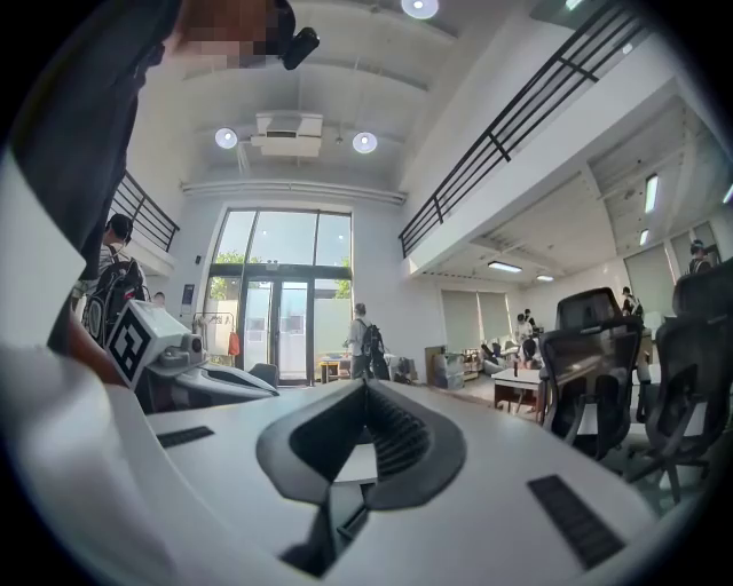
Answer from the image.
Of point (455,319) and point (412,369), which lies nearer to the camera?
point (412,369)
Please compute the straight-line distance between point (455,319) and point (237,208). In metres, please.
6.64
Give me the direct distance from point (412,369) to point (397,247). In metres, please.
2.99
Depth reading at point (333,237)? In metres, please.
4.31
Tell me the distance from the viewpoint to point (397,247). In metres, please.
4.39
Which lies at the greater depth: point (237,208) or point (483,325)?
point (483,325)
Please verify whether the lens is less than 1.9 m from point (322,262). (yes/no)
no
